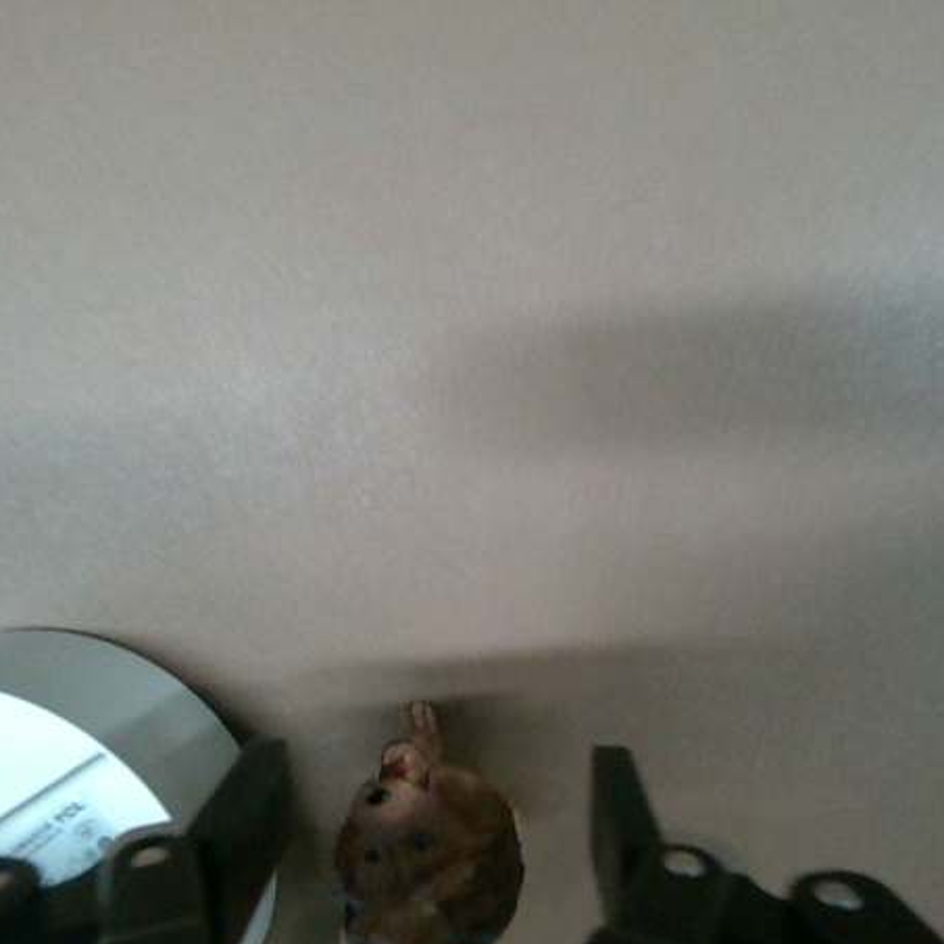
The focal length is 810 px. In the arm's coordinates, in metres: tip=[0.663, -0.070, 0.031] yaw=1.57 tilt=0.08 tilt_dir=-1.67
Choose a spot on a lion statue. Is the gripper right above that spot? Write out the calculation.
Lion statue: pixel (424, 855)
Spot straight below the gripper: (437, 814)
Offset right in the picture ≈ 0.003 m
Offset up in the picture ≈ 0.007 m (as if seen from straight overhead; perspective puts the point's pixel below the landing spot)
Picture right, in the arm's axes = (cos(yaw), sin(yaw)) = (cos(1.57), sin(1.57)) = (0.001, 1.000)
Picture up, in the arm's axes = (-sin(yaw), cos(yaw)) = (-1.000, 0.001)
Move = offset right · picture right + offset up · picture up = 0.003 · (0.001, 1.000) + 0.007 · (-1.000, 0.001) = (-0.007, 0.003) m
New position = tip + move = (0.663, -0.070) + (-0.007, 0.003) = (0.656, -0.067) m
Distance to move = √((-0.007)² + 0.003²) = 0.008 m
Lined up (within 0.02 m)? 0.008 < 0.02, so yes
